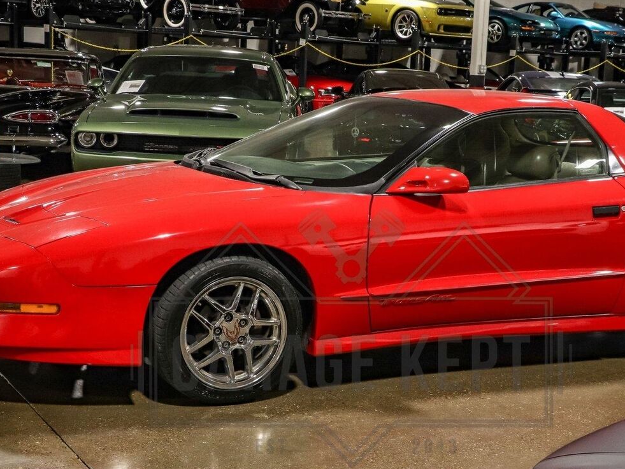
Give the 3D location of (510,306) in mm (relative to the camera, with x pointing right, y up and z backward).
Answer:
(903, -327, -4400)

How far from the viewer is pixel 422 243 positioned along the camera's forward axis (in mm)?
4157

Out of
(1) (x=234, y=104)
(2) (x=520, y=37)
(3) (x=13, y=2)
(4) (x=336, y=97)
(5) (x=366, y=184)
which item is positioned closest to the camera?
(5) (x=366, y=184)

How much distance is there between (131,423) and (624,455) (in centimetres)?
227

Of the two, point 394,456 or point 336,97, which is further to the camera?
point 336,97

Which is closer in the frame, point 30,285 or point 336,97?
point 30,285

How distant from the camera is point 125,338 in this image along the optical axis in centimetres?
384

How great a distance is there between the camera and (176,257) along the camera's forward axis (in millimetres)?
3824

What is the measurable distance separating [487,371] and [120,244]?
6.23 ft

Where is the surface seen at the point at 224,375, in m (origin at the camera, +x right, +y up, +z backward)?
(-0.36, -0.58, -4.04)

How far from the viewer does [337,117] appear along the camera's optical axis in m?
4.90

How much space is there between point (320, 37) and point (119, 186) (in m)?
14.7

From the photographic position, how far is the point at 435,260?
165 inches

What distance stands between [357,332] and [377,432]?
0.52m

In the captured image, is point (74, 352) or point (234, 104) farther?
point (234, 104)

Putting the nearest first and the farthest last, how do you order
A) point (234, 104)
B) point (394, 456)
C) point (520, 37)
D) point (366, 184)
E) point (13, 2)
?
point (394, 456) < point (366, 184) < point (234, 104) < point (13, 2) < point (520, 37)

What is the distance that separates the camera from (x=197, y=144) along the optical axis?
25.0ft

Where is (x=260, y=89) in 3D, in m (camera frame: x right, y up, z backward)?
(-0.46, 1.27, -8.59)

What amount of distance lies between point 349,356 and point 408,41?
15.4 m

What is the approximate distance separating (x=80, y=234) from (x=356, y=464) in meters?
1.37

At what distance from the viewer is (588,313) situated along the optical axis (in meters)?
4.61

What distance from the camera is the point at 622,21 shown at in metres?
22.7

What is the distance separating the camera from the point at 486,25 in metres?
15.6
